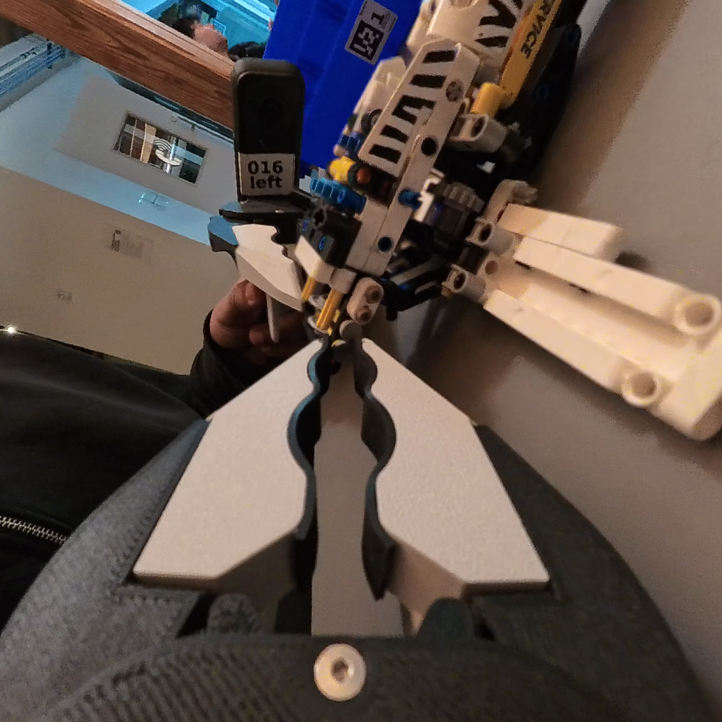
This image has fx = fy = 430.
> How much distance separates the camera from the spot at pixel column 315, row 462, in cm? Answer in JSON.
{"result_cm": 27.8}
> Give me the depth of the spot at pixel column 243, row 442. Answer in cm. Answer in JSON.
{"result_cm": 8.7}
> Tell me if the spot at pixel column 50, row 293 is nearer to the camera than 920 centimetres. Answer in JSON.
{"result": true}
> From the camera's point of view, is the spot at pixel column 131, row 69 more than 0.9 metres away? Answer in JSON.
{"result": true}
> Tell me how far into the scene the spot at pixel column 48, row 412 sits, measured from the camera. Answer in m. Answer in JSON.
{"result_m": 0.308}
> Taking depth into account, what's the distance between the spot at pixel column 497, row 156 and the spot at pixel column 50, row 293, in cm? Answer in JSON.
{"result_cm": 477.1}
